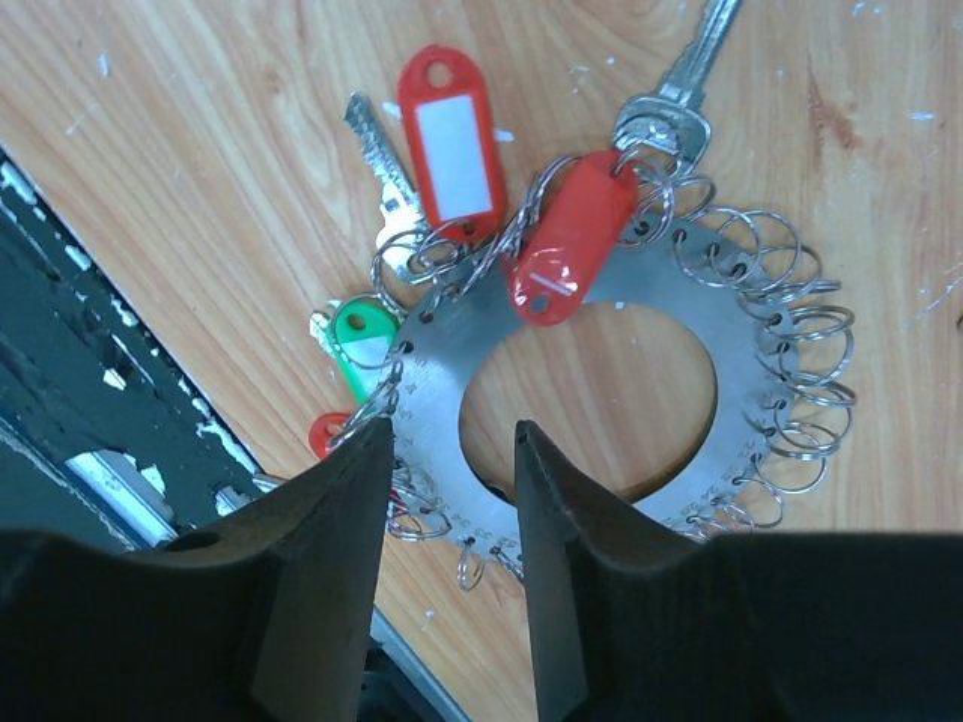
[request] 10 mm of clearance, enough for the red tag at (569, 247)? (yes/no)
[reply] no
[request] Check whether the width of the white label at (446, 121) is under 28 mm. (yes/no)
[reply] yes
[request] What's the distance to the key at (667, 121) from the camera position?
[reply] roughly 150 mm
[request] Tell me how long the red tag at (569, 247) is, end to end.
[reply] roughly 43 mm
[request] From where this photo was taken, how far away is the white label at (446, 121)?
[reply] roughly 148 mm
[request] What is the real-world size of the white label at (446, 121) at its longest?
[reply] roughly 30 mm
